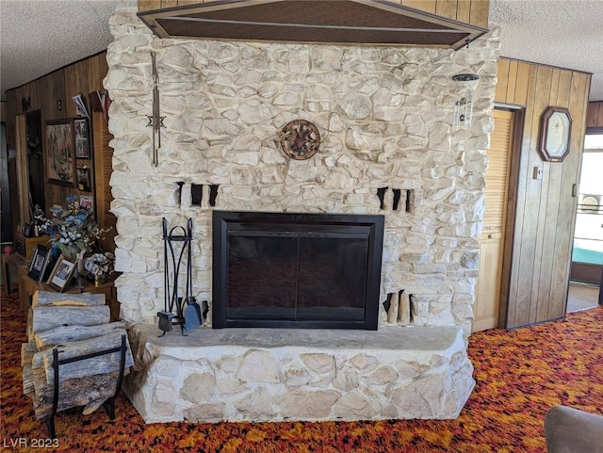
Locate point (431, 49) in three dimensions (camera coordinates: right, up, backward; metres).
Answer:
(0.79, 1.08, -2.63)

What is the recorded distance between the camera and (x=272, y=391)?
2.50 meters

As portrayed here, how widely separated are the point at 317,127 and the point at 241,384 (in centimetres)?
159

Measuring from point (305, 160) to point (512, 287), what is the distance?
8.03 ft

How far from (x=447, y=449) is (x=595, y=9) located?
2.59 metres

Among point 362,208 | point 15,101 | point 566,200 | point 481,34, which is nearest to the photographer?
point 481,34

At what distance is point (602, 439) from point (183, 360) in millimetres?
1952

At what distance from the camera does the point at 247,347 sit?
2.48 metres

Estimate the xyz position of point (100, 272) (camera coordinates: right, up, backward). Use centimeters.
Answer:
(-154, -35, -330)

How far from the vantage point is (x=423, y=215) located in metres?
2.77

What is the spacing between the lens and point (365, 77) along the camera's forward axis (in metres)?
2.64

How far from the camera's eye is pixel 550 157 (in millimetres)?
3846

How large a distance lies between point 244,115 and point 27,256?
2916 millimetres

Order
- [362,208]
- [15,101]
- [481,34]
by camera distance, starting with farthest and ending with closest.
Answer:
[15,101], [362,208], [481,34]

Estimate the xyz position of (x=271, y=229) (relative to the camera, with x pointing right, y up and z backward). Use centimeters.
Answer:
(-18, -2, -267)

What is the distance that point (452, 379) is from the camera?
2.59m

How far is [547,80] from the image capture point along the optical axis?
3752mm

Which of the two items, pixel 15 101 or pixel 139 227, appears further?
pixel 15 101

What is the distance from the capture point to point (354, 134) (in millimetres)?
2662

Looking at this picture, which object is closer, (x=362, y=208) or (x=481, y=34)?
(x=481, y=34)

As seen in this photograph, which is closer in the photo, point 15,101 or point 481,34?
point 481,34

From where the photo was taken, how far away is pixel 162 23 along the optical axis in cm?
227

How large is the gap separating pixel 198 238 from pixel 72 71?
2.29m
